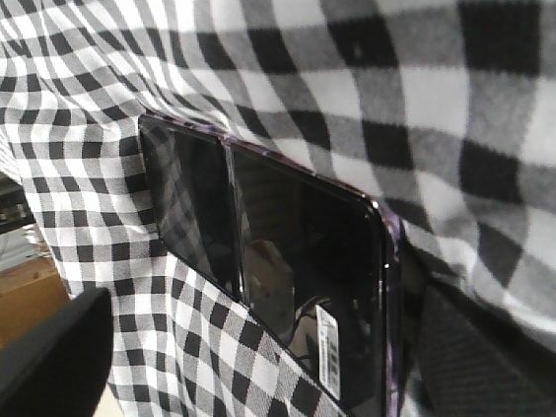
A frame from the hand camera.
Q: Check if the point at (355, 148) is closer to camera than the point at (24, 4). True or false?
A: True
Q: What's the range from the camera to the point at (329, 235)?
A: Roughly 0.130 metres
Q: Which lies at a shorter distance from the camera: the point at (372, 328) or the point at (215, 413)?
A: The point at (372, 328)
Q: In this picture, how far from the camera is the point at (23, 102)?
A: Roughly 0.267 metres
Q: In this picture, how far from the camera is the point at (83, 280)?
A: Roughly 0.270 metres
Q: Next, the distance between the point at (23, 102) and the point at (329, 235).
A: Roughly 0.216 metres
